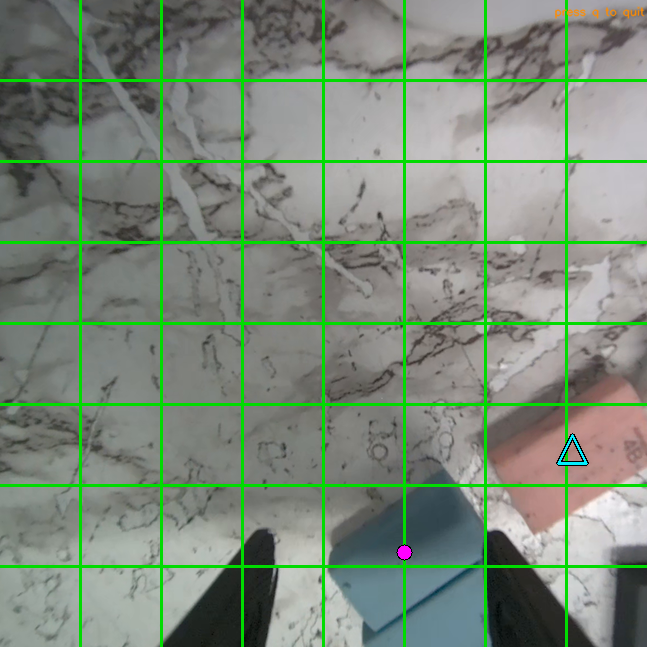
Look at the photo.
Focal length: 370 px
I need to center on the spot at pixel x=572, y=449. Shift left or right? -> Right
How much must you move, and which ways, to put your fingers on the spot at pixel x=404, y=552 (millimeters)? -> 9 millimetres to the right, 11 millimetres down, 7 millimetres forward
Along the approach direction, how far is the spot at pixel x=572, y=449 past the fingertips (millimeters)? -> 16 millimetres
